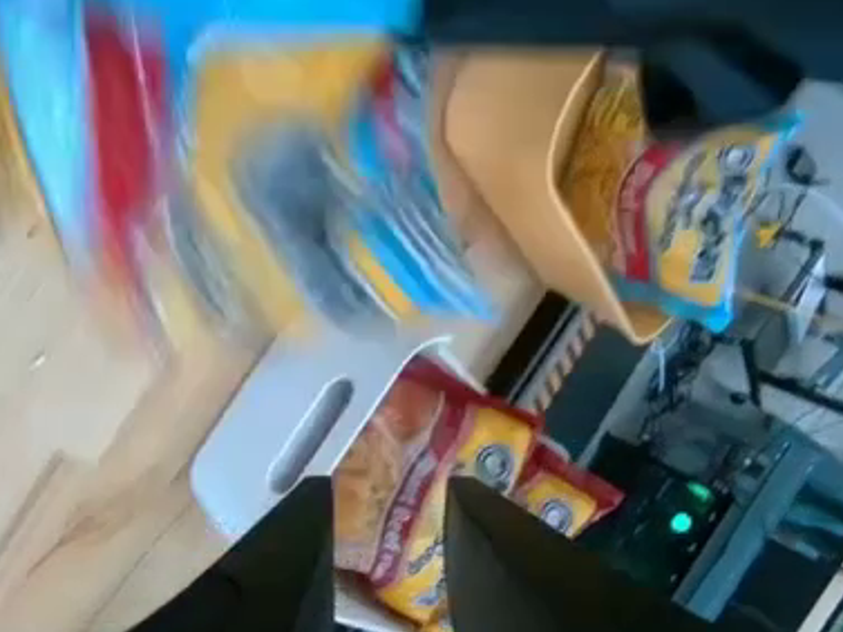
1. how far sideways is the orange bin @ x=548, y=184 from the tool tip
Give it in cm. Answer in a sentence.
In the left-right direction, the orange bin @ x=548, y=184 is displaced from the claw by 8.9cm right.
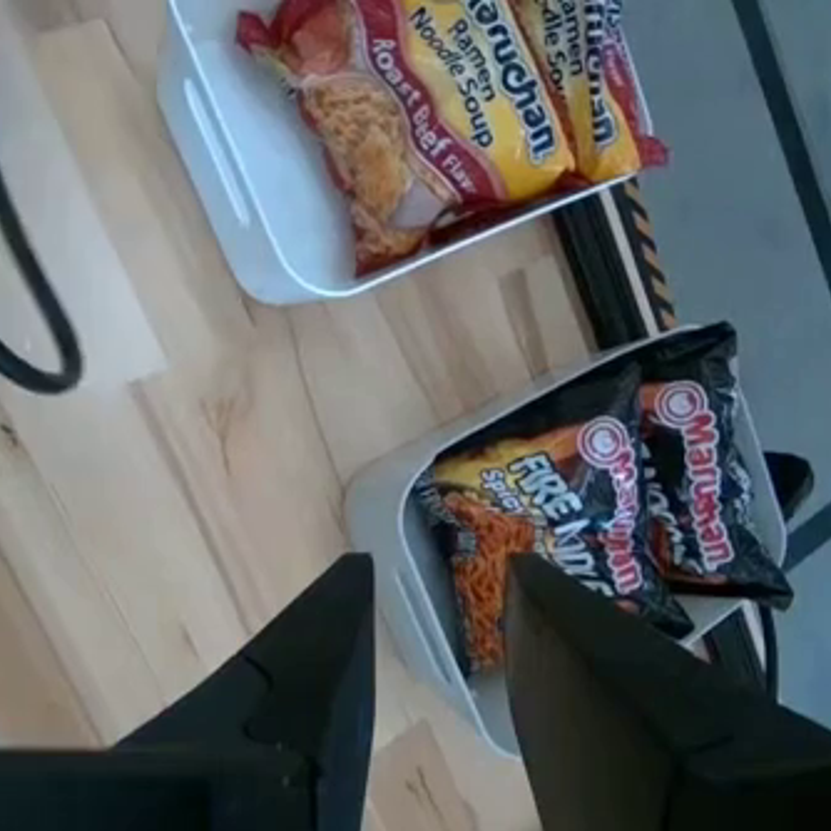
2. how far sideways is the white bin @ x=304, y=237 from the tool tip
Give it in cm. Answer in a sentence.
In the left-right direction, the white bin @ x=304, y=237 is displaced from the claw by 4.0cm left.
